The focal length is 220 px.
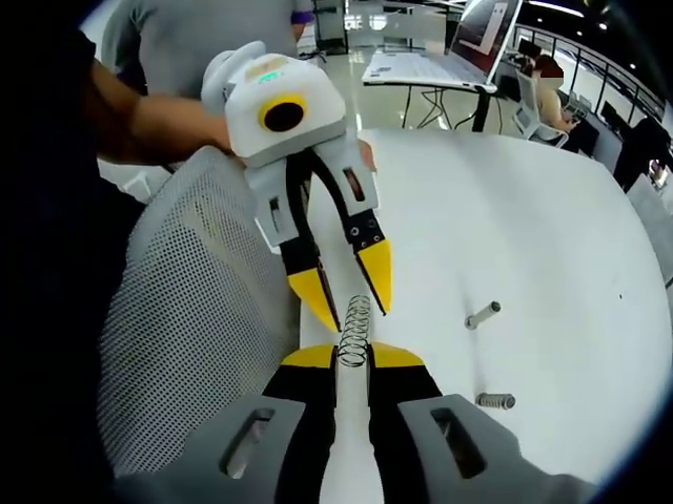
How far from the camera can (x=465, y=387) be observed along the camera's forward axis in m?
0.172

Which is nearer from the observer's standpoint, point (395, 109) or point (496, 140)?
point (496, 140)

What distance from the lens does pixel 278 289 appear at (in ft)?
0.806

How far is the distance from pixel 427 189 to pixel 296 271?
0.273m

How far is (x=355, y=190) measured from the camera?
14.9 centimetres

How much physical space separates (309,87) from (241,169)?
0.151m

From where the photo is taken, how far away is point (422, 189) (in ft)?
1.096

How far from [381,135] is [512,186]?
296 mm

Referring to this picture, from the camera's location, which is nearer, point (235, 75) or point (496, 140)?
point (235, 75)

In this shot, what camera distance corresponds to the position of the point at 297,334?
253 millimetres

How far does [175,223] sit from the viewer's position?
0.145m

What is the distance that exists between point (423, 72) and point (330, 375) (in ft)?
1.638

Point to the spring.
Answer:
(357, 329)

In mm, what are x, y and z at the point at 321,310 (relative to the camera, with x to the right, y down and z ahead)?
(-16, 42, 144)

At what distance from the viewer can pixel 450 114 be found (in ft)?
6.837

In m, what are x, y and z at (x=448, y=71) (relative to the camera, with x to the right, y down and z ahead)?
(0.214, -0.366, 0.320)

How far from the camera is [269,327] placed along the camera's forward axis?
0.736 feet

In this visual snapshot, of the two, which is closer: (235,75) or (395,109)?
(235,75)
